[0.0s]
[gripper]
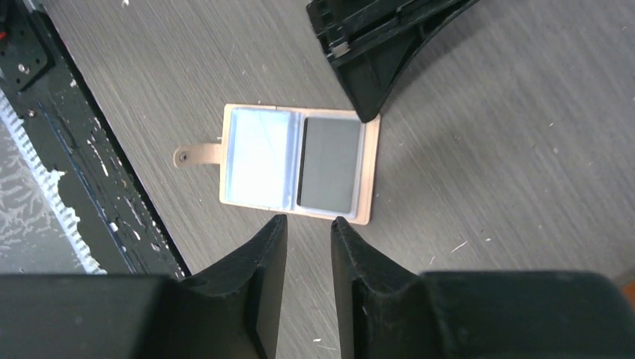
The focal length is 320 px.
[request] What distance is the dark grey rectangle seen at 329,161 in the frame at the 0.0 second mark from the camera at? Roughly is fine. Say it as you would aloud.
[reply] twelve inches
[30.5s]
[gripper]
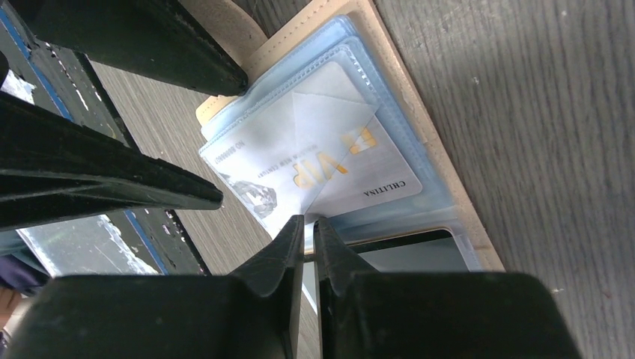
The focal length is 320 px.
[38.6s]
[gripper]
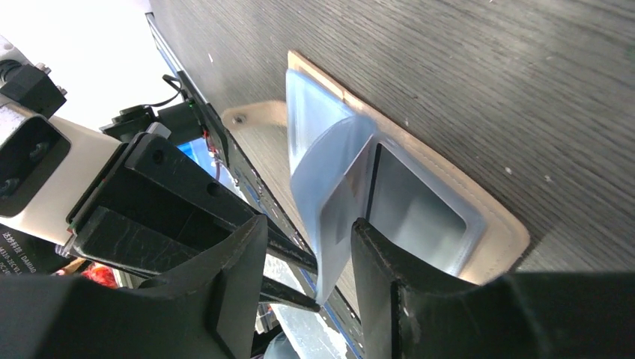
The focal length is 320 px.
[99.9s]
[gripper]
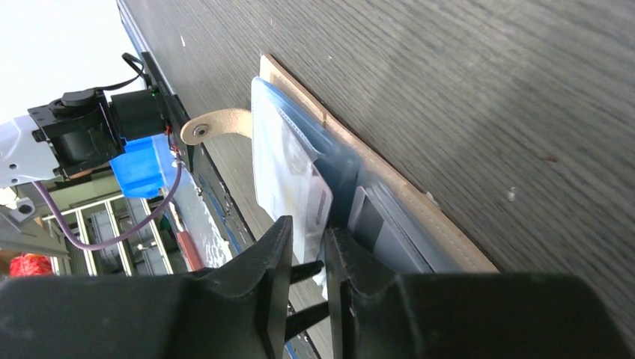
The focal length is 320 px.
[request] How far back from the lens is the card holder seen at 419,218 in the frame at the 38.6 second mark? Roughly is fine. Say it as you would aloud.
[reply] six inches
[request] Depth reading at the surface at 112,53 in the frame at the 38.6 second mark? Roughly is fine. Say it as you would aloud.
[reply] twenty-six inches
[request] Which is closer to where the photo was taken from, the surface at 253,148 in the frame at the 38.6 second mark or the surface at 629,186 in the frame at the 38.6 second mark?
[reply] the surface at 629,186 in the frame at the 38.6 second mark
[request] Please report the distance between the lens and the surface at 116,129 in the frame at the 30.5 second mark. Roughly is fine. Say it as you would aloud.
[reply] nine inches
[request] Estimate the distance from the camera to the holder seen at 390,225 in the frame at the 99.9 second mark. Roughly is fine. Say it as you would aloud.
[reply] four inches
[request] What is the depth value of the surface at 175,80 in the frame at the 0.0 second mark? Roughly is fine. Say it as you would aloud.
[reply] fourteen inches
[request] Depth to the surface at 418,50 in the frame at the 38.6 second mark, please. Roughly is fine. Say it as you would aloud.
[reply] five inches
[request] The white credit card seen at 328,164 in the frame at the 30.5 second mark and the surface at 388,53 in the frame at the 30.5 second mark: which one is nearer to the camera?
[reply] the surface at 388,53 in the frame at the 30.5 second mark
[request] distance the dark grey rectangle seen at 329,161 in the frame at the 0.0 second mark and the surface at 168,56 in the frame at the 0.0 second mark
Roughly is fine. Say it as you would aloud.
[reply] eight inches
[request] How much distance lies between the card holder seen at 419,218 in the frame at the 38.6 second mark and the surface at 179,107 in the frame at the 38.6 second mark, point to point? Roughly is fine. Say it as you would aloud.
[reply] eighteen inches
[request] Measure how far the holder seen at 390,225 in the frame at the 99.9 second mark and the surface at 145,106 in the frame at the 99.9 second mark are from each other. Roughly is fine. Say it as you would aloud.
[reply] sixteen inches
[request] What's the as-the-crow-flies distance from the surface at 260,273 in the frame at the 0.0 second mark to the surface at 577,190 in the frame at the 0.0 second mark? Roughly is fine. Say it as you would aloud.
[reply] eleven inches
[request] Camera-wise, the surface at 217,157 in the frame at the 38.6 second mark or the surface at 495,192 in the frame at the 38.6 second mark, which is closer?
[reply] the surface at 495,192 in the frame at the 38.6 second mark
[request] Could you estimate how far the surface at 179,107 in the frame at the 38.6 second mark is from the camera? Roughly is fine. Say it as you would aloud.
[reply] twenty inches
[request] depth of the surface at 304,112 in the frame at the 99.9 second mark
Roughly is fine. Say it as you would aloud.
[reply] five inches
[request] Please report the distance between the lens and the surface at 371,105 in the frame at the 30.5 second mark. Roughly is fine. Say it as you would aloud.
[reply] four inches
